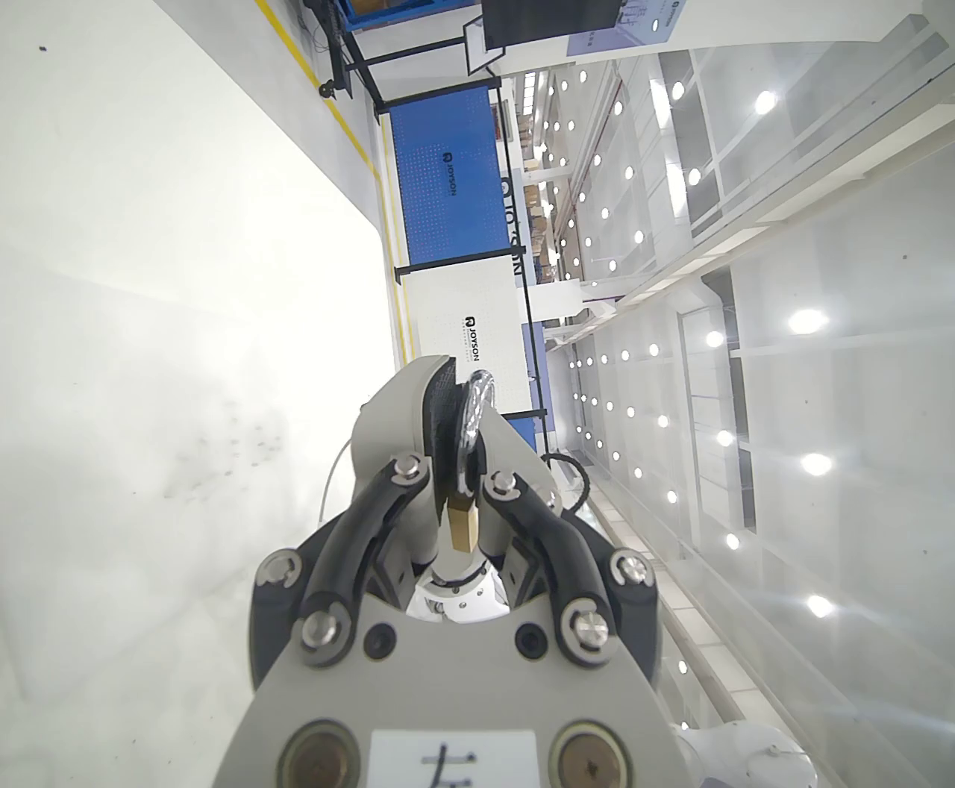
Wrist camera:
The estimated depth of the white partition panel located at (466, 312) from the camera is 294 cm.
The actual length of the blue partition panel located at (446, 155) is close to 137 cm.
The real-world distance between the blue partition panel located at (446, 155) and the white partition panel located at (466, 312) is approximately 131 cm.
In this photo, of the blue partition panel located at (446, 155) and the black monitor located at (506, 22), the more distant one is the blue partition panel.
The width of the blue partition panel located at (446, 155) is 84 cm.
